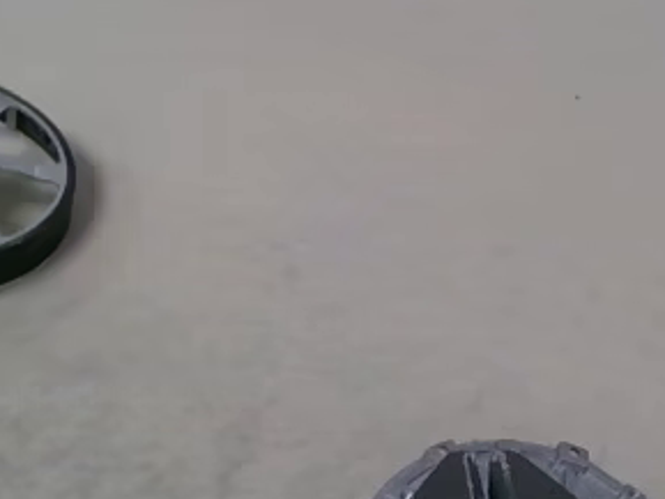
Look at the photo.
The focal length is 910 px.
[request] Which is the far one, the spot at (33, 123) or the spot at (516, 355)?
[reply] The spot at (33, 123), I'd say.
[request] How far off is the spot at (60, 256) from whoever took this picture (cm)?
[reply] Around 26.5 centimetres.
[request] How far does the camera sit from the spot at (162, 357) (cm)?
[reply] The spot at (162, 357) sits about 23.6 centimetres away.
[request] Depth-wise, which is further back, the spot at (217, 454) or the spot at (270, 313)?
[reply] The spot at (270, 313) is deeper.
